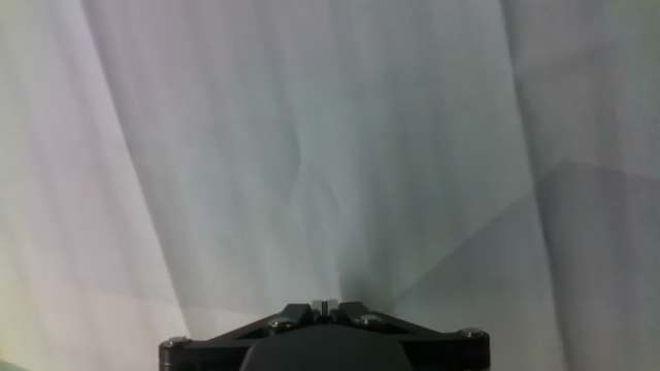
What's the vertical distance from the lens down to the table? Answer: 244 mm
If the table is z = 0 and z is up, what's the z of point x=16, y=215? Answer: 0 mm
